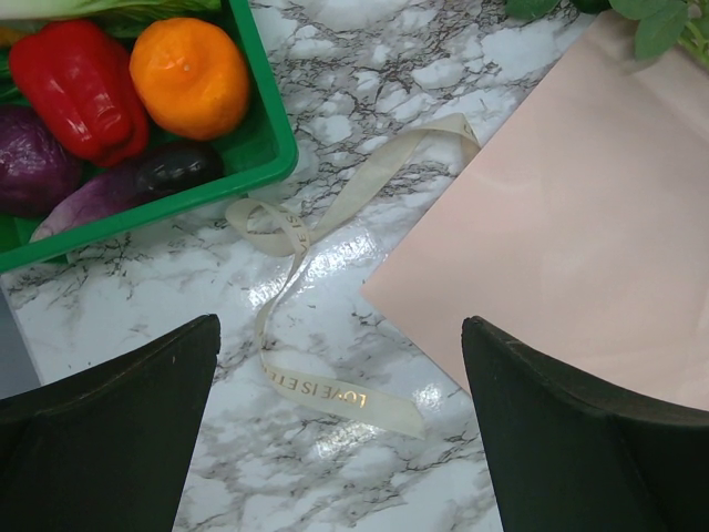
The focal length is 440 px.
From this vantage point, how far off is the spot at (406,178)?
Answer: 337 millimeters.
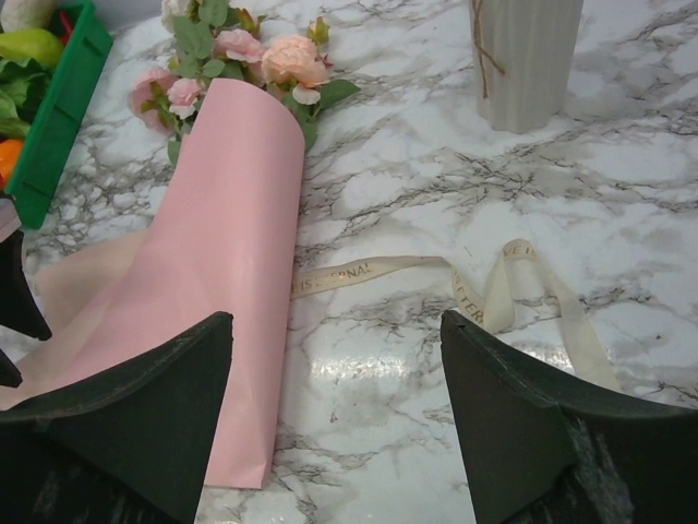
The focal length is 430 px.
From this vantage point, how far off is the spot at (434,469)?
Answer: 337 millimeters.
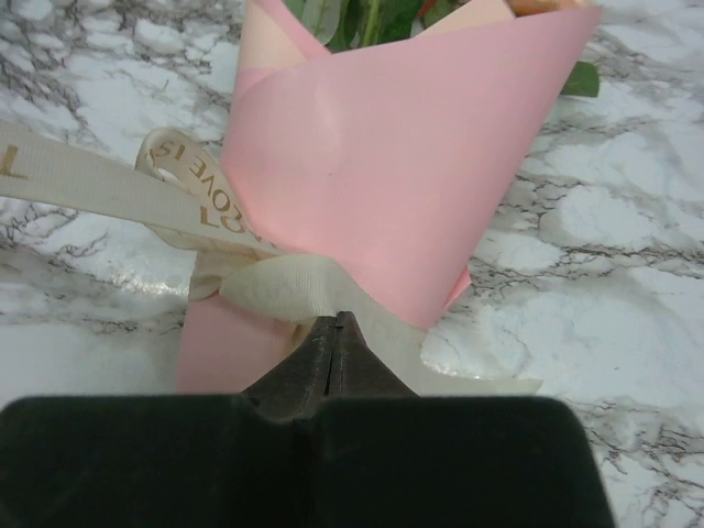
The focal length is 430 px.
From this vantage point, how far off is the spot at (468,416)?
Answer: 33 millimeters.
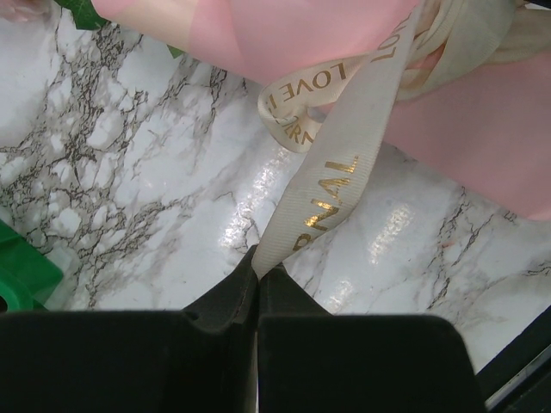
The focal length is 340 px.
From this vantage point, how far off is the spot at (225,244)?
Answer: 282 millimeters.
